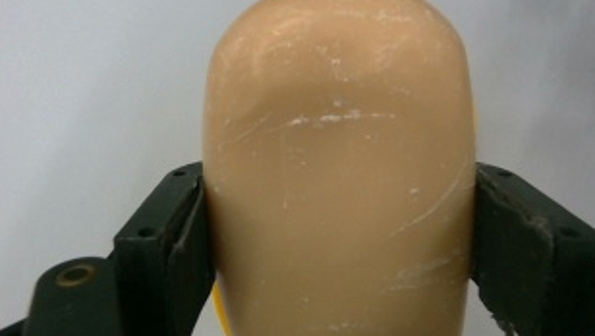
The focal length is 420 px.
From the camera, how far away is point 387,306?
0.265 ft

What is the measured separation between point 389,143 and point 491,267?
3.3 centimetres

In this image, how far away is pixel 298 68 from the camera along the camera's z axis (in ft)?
0.243

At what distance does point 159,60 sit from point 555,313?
220 millimetres

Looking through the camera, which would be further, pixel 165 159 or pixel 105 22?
pixel 105 22

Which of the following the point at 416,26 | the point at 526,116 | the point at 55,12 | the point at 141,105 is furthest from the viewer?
the point at 55,12

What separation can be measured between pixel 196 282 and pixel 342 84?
0.153 ft

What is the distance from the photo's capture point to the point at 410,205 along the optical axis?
0.078 m

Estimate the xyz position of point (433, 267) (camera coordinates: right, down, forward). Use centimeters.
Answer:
(2.7, 1.9, 8.2)

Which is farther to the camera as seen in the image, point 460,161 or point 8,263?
point 8,263

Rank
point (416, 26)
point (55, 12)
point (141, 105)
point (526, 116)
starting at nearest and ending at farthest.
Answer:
point (416, 26) → point (526, 116) → point (141, 105) → point (55, 12)

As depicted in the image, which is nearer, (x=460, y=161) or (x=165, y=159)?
(x=460, y=161)

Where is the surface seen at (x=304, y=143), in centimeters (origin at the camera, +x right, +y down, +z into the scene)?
(0.1, -0.4, 7.6)

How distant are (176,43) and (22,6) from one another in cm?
10.6

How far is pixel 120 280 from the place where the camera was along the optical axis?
2.73 inches

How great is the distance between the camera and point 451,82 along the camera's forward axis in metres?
0.078

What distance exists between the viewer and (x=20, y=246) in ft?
0.682

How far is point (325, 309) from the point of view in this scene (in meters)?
0.081

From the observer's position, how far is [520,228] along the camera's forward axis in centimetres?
7.3

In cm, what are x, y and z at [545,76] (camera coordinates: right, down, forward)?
(12.6, -4.7, 20.8)

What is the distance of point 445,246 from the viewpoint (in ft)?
0.270

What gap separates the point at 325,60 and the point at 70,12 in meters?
0.237

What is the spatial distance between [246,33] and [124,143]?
0.164m
